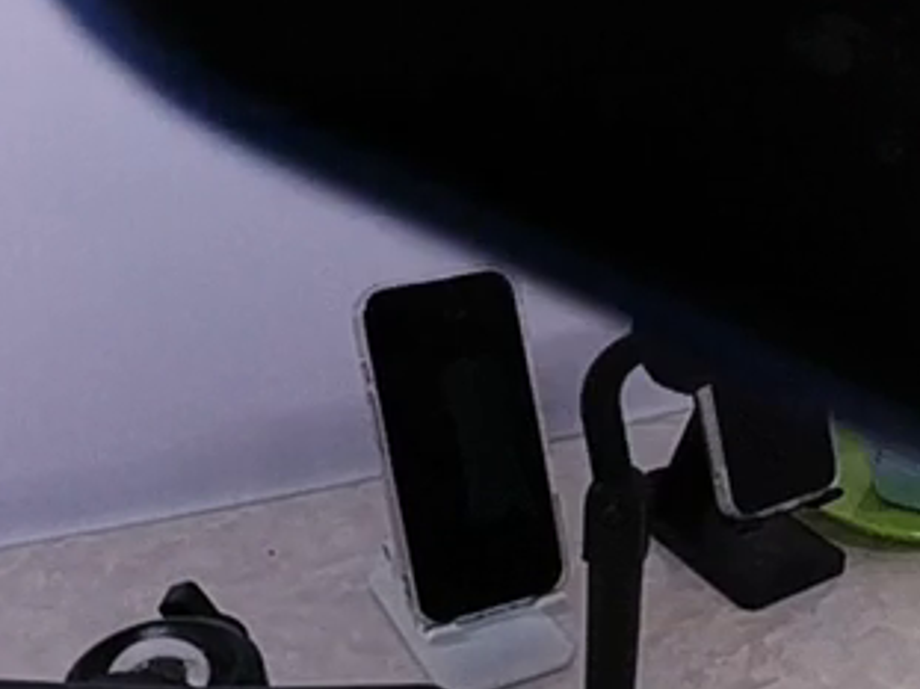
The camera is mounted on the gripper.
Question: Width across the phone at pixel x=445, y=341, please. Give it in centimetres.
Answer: roughly 7.0cm

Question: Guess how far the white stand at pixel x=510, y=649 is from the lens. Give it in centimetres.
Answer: roughly 45.9cm

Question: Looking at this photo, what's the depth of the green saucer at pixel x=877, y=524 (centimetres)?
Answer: roughly 51.6cm

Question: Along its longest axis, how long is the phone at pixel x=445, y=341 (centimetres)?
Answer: roughly 14.5cm

